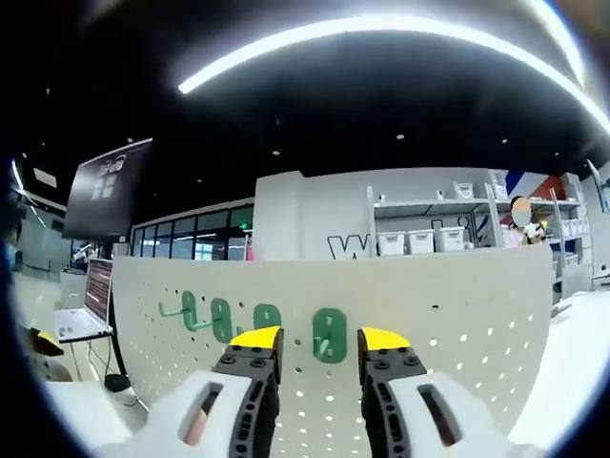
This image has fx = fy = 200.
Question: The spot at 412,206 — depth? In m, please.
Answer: 2.049 meters.

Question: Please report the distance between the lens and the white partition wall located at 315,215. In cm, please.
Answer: 287.5 centimeters.

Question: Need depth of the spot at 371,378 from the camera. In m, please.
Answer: 0.062 meters.

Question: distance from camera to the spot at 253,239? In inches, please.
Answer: 111.2 inches.

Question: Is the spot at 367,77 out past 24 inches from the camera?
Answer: Yes.

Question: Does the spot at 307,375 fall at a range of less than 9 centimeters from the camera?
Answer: No.

